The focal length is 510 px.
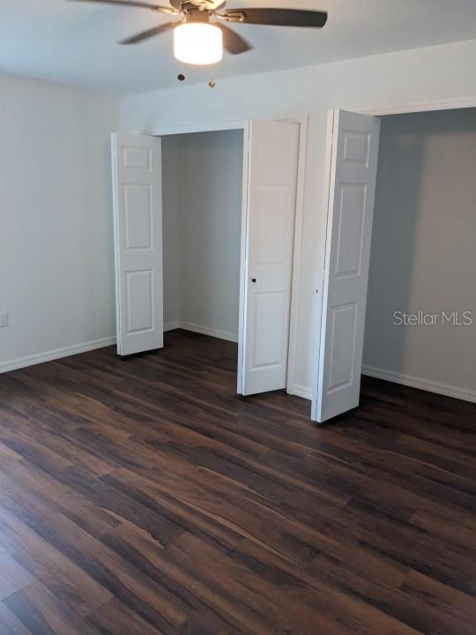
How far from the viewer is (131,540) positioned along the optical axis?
243cm

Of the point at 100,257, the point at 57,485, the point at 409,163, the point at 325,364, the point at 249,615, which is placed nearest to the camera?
the point at 249,615

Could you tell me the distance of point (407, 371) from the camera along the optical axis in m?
4.55

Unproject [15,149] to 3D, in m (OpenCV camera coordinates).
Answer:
(-1.94, -1.46, 4.43)

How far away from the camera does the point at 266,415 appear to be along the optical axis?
3.84 meters

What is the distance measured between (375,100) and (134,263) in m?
2.67

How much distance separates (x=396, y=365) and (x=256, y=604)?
2986mm

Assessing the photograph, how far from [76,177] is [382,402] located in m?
3.50

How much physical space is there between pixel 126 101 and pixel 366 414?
380 centimetres

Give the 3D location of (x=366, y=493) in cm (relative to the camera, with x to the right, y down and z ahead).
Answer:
(72, 99, 287)

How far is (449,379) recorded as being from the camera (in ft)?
14.2

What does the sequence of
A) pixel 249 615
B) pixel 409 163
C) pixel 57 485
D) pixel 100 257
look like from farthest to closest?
pixel 100 257
pixel 409 163
pixel 57 485
pixel 249 615

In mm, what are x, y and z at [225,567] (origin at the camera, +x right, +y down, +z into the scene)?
(-57, 1111, 2264)

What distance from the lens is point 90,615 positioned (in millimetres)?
1991

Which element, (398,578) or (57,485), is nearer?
(398,578)

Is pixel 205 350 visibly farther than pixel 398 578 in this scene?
Yes

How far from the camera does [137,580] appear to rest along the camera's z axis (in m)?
2.17

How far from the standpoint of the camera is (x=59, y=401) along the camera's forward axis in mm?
4012

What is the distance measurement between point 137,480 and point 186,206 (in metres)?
3.77

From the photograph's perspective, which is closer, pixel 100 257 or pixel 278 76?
pixel 278 76

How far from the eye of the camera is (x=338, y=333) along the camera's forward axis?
3691mm

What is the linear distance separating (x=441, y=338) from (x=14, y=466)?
3414 millimetres

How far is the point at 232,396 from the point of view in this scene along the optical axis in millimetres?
4195
